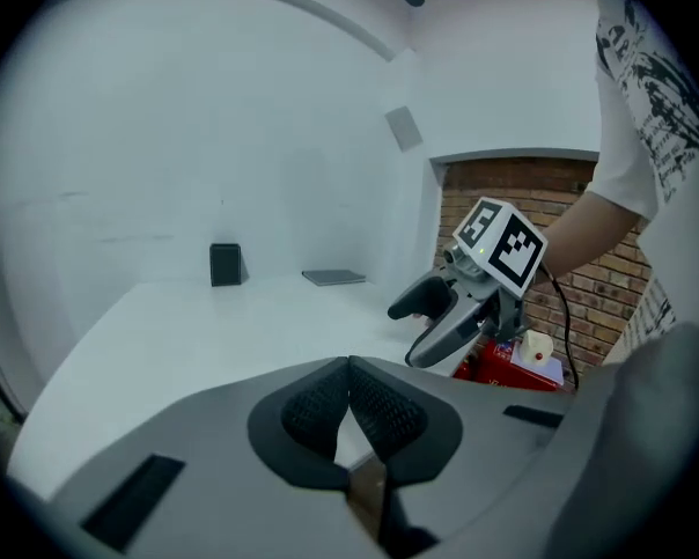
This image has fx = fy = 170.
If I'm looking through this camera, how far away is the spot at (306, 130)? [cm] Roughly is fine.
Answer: 56 cm
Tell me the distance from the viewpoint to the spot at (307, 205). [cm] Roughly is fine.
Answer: 65 cm
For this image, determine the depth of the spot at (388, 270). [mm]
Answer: 1071 mm
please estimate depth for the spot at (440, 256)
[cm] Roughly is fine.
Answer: 103 cm
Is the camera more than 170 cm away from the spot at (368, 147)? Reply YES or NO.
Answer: NO
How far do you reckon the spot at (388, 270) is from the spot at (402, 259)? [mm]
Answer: 111 mm
